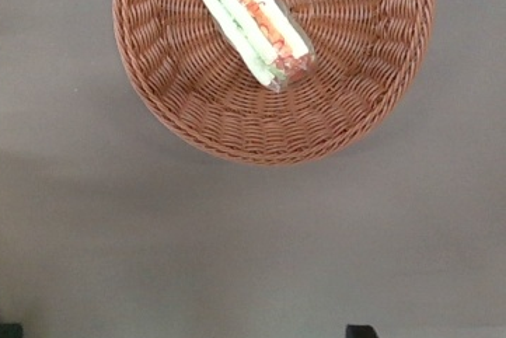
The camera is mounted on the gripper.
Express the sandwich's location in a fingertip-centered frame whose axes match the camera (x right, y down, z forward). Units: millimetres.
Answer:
(33, -176, 296)
